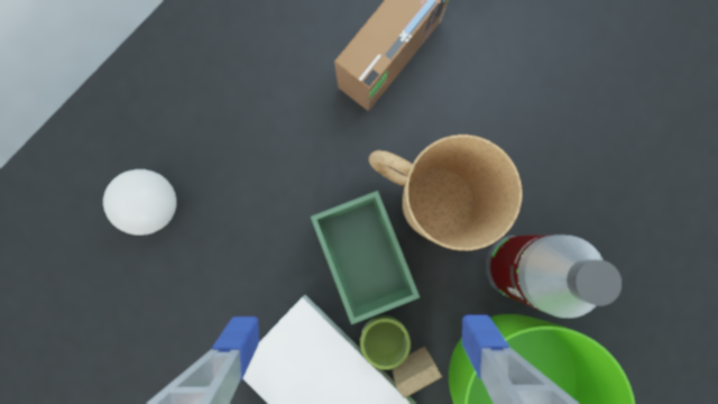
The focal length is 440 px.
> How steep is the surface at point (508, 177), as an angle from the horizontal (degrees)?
87 deg.
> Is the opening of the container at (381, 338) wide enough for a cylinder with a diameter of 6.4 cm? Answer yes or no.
No.
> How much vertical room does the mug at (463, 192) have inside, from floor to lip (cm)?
10.8 cm.
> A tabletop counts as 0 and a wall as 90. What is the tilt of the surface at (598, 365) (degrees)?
87 deg.
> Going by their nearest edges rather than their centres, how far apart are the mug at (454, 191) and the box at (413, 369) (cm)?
10.2 cm.
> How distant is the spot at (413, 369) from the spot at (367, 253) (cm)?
11.6 cm.
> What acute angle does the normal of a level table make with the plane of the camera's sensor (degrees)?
86 deg.
